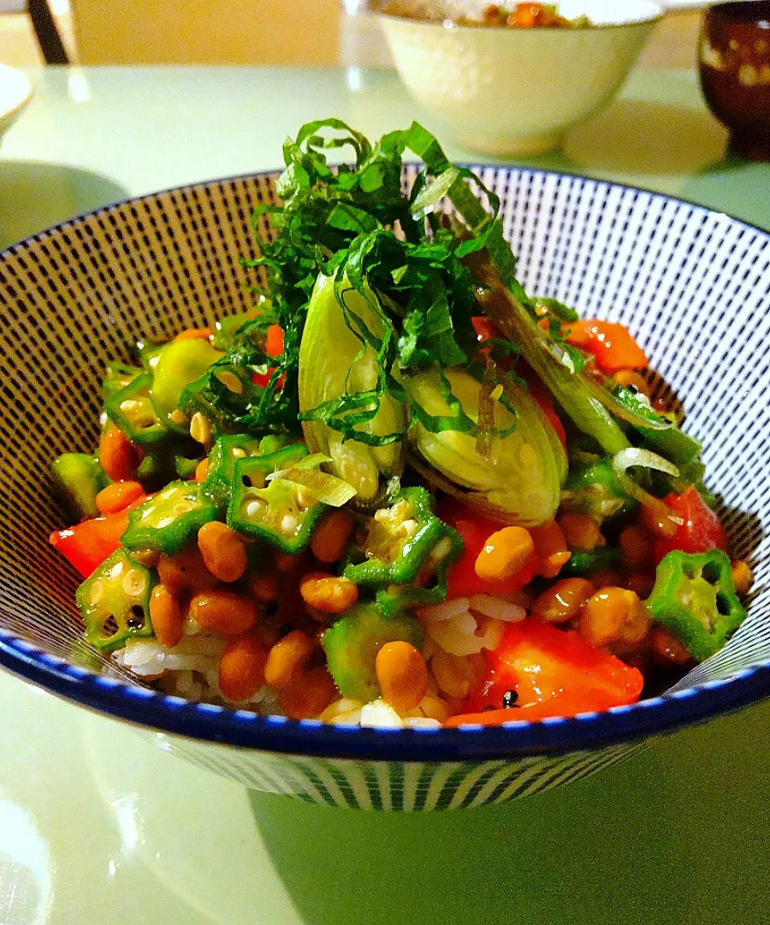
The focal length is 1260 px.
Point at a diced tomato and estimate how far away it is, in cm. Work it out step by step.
Pixel: (549, 677)
Opposite edges: (479, 683), (638, 671)
Apparent size = sqrt((638 - 479)**2 + (683 - 671)**2) = 159 px
Physical size ~ 2.8 cm
Depth = focal length * physical size / apparent size = 1260 * 2.8 / 159 = 22.2 cm
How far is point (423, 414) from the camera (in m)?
0.221
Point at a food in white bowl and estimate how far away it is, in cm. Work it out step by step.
Pixel: (395, 481)
Opposite edges: (102, 414), (745, 564)
Apparent size = sqrt((745 - 102)**2 + (564 - 414)**2) = 660 px
Physical size ~ 12.1 cm
Depth = focal length * physical size / apparent size = 1260 * 12.1 / 660 = 23.1 cm
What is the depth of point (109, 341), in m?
0.285
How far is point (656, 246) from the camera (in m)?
0.288
